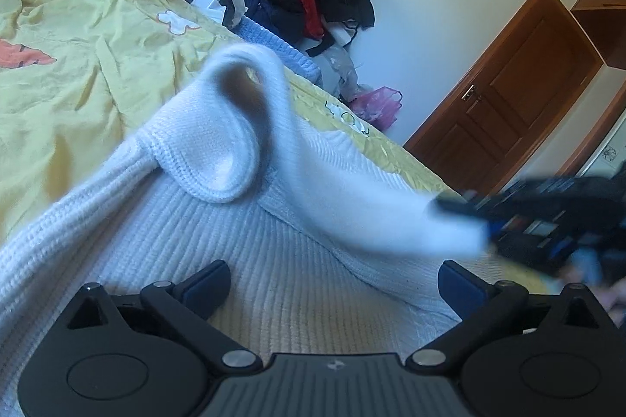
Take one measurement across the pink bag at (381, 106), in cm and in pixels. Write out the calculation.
True size ≈ 25.6 cm
Edges: (362, 93), (395, 115)
Apparent size = √((395 - 362)² + (115 - 93)²) = 40 px
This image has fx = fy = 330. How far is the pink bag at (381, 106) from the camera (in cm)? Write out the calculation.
Distance from the camera = focal length · true size / apparent size = 330 · 25.6 / 40 = 211.2 cm
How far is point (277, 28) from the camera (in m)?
1.367
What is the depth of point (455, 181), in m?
2.451
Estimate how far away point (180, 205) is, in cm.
15.4
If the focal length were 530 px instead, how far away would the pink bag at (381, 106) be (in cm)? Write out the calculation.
Distance from the camera = focal length · true size / apparent size = 530 · 25.6 / 40 = 339.2 cm
